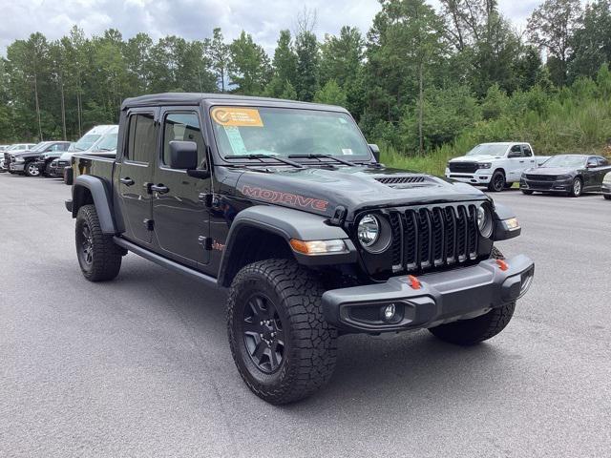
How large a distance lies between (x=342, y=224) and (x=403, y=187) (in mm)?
602

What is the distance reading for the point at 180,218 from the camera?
4.56 meters

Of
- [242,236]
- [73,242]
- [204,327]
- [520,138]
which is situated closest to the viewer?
[242,236]

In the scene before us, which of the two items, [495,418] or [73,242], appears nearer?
[495,418]

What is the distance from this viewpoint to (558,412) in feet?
10.7

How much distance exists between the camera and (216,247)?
4.15 metres

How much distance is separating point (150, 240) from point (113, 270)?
1.39 m

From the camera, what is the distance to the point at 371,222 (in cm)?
326

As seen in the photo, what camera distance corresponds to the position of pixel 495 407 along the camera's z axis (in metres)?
3.34

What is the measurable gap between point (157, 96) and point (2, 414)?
2.96 meters

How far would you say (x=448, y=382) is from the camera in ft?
12.2

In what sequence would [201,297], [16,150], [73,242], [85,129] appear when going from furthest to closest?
1. [85,129]
2. [16,150]
3. [73,242]
4. [201,297]

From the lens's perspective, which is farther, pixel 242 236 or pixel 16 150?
pixel 16 150

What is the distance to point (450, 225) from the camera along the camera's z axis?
11.5 feet

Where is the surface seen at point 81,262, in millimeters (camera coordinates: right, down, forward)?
(-2653, 402, 6555)

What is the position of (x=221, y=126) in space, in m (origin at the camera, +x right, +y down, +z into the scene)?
(-0.66, -0.80, 4.30)

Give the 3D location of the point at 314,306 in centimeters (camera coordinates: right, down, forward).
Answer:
(5, 44, 315)

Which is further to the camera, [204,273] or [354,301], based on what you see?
[204,273]

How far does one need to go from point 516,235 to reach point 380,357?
1.34 m

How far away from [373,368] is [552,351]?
143 cm

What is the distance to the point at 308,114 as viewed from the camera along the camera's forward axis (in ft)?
16.0

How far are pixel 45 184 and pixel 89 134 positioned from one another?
4.29 metres

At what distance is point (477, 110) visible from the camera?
3662cm
